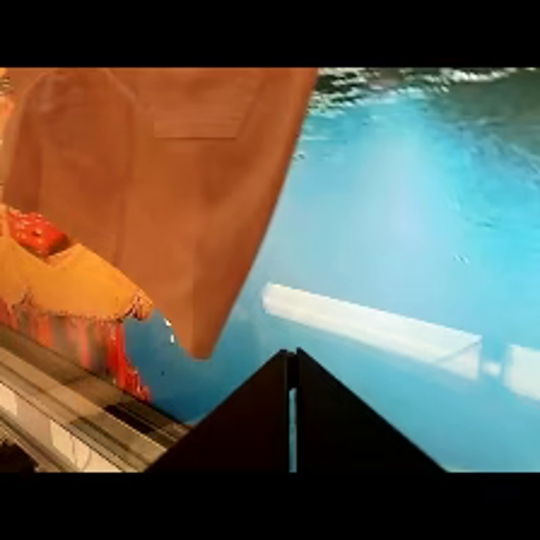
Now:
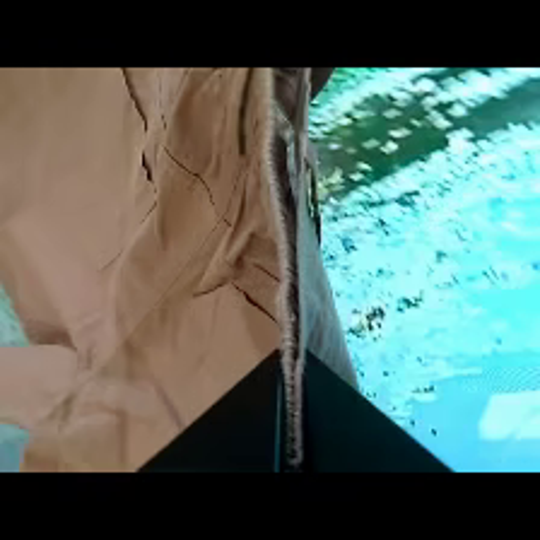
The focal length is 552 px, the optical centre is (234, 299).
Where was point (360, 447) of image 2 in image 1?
on the gripper
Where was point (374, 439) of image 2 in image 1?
on the gripper
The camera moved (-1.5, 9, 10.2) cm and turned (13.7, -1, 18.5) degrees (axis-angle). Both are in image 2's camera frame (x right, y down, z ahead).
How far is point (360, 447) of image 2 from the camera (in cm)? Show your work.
Same point in image 1: it moves with the camera, so can't triangulate
Estimated depth ≈ 10.4 cm
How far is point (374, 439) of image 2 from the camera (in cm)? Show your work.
Same point in image 1: it moves with the camera, so can't triangulate
Estimated depth ≈ 10.7 cm
